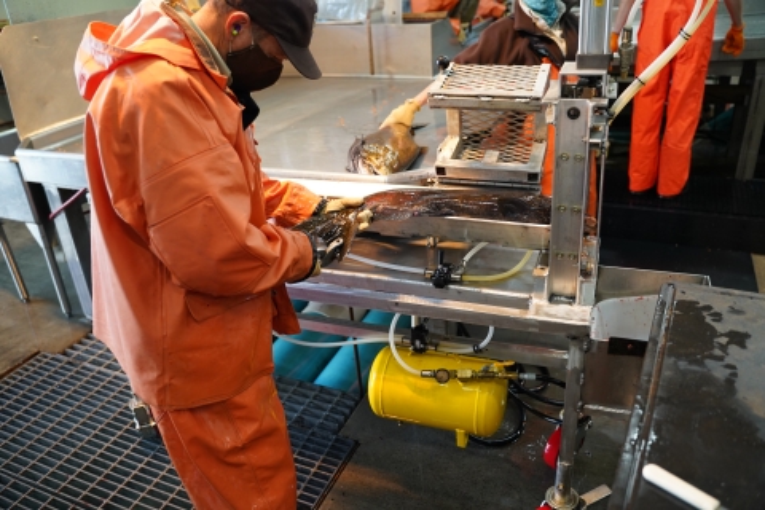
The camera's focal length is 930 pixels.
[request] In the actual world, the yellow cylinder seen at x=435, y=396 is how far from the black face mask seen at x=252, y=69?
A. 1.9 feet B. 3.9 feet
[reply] B
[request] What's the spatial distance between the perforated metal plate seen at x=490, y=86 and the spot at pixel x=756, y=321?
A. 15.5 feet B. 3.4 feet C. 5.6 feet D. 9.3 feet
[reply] B
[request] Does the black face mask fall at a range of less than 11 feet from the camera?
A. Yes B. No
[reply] A
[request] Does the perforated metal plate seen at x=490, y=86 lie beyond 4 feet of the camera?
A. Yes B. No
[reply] A
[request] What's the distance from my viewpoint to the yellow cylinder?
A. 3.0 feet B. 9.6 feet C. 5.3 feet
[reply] B
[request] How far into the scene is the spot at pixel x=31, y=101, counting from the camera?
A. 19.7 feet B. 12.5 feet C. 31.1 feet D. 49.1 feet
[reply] B
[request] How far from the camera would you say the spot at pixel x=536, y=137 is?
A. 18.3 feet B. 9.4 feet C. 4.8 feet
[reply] B
